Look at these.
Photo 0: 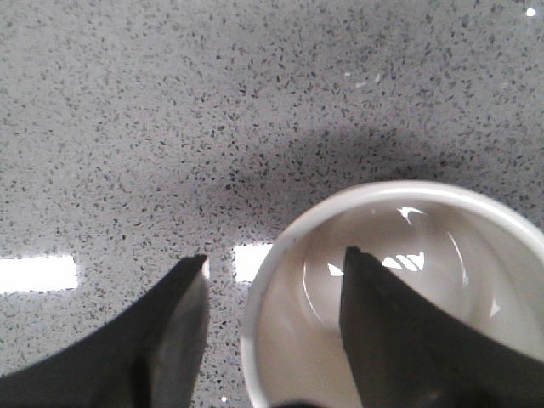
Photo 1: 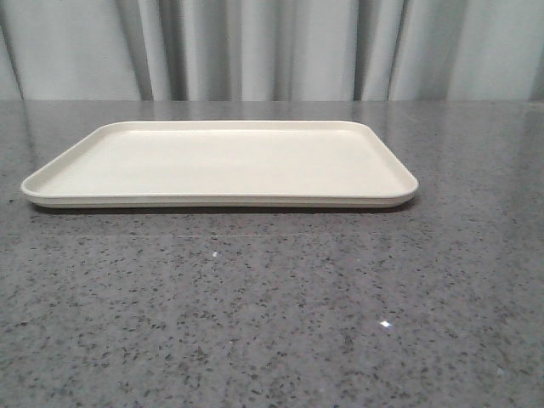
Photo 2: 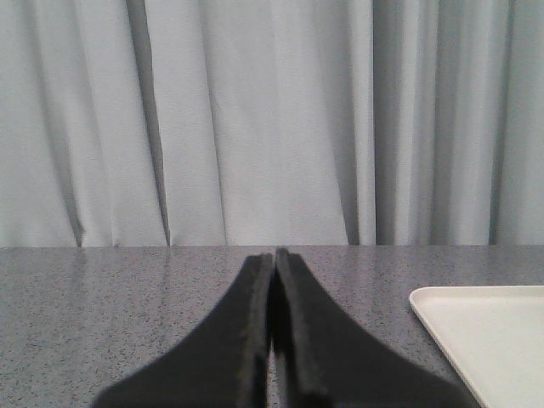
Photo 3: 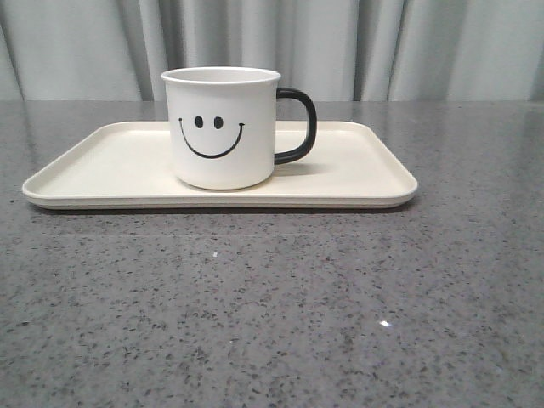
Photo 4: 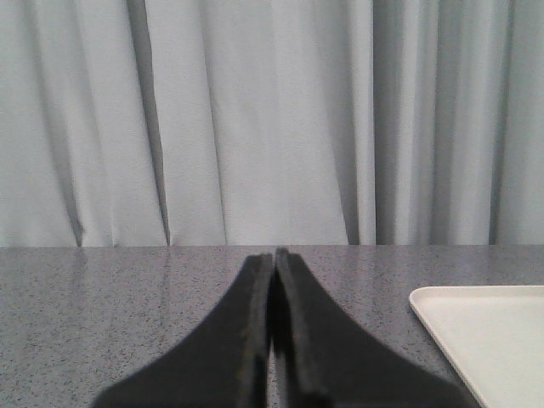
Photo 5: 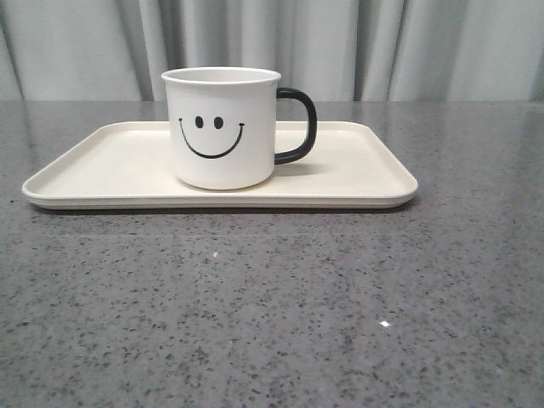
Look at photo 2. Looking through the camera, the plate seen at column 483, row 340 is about 35.7 centimeters away.
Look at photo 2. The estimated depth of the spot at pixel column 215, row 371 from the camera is 6.3 centimeters.
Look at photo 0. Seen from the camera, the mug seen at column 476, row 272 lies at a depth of 19.1 centimeters.
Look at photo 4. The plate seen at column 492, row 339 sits 35.9 centimeters from the camera.
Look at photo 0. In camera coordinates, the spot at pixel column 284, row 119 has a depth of 20.6 centimeters.
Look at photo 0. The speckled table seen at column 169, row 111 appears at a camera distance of 21.6 centimeters.
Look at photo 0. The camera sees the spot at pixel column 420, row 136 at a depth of 19.6 centimeters.
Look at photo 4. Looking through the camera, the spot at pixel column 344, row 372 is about 6.3 centimeters away.
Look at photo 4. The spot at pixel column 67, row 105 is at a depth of 62.4 centimeters.
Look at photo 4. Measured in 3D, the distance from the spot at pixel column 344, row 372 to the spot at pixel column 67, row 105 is 66.1 centimeters.
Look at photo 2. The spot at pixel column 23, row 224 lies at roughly 65.5 centimeters from the camera.
